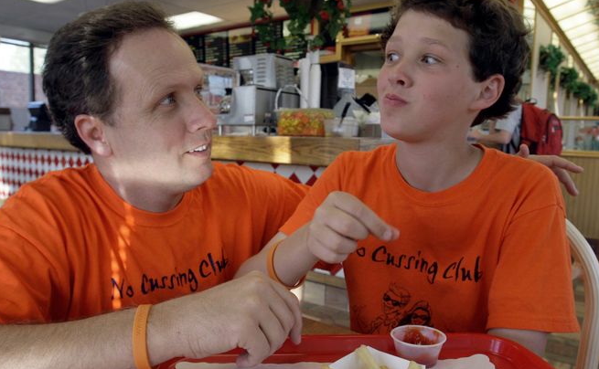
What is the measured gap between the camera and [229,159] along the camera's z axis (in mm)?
3098

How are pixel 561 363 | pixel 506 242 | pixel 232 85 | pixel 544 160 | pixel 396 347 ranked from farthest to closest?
pixel 232 85 → pixel 561 363 → pixel 544 160 → pixel 506 242 → pixel 396 347

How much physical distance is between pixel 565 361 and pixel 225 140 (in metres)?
2.43

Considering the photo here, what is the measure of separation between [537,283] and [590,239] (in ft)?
17.6

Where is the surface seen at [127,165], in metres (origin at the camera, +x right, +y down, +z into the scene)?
(-0.44, -0.05, 1.21)

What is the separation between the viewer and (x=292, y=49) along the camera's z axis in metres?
8.37

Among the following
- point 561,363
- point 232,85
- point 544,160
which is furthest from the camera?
point 232,85

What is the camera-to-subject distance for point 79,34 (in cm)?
116

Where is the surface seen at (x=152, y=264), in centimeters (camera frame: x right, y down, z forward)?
(-38, 21, 120)

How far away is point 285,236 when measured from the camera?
1.26 meters

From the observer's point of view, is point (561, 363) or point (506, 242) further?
point (561, 363)

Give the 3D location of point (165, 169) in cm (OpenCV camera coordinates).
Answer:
(-34, -4, 118)

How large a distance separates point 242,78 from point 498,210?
321cm

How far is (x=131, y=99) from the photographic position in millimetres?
1149

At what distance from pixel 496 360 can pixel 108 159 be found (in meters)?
1.03

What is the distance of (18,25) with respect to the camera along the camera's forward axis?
9.73 meters

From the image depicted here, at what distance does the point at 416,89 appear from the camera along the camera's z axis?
1.12 meters

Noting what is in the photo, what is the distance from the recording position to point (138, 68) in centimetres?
114

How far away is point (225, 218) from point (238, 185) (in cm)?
13

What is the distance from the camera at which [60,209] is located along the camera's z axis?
3.64 ft

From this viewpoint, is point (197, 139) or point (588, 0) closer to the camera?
point (197, 139)

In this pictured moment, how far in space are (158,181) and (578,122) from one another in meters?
5.83

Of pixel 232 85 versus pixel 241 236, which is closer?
pixel 241 236
